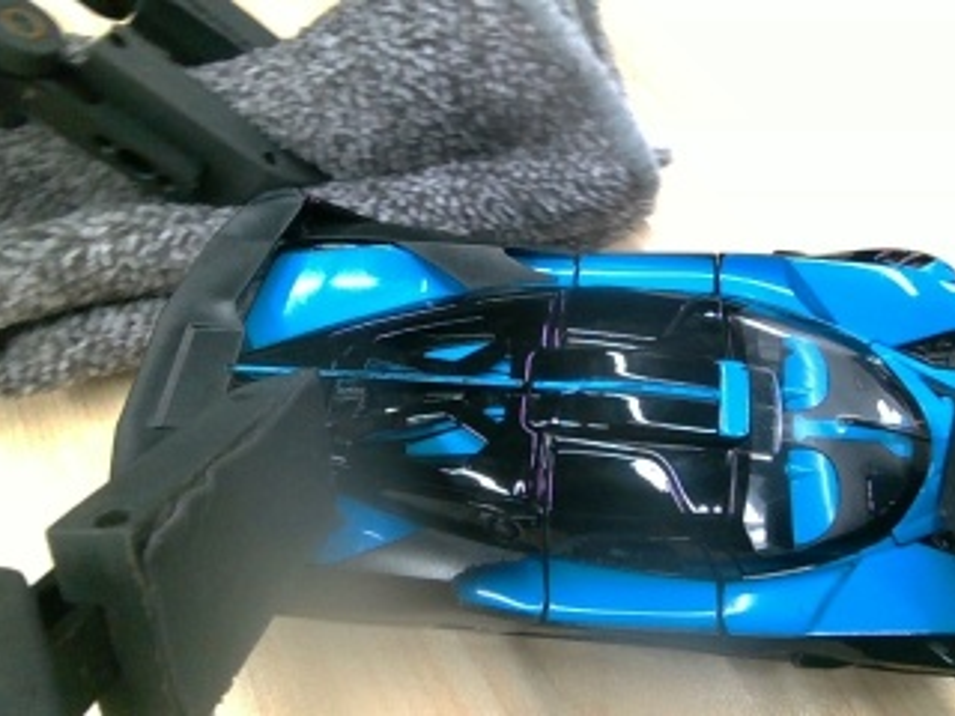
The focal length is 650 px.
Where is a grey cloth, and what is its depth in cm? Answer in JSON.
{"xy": [449, 102], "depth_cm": 11.3}
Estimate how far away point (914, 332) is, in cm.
10.8
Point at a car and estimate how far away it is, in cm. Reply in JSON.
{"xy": [643, 428], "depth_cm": 9.0}
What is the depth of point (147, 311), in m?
0.122
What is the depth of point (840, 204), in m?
0.147
